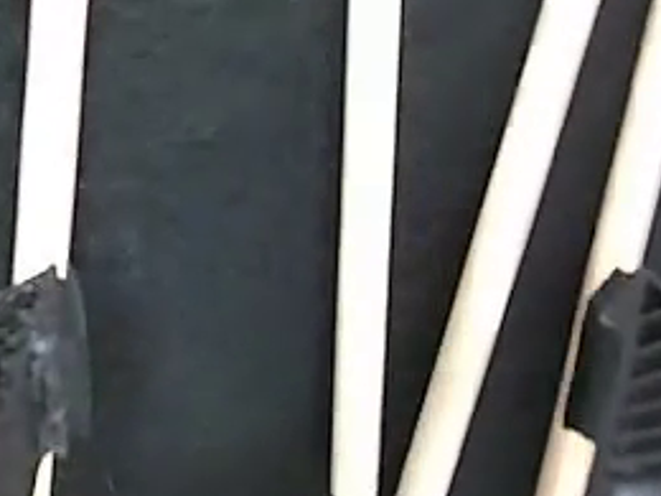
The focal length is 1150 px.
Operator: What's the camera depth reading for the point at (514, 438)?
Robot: ~16.0 centimeters
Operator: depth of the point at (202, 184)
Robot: ~13.4 centimeters
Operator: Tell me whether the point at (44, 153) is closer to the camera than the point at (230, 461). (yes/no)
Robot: Yes
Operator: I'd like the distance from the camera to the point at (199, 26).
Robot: ~12.7 centimeters
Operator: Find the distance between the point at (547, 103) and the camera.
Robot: ~14.6 centimeters
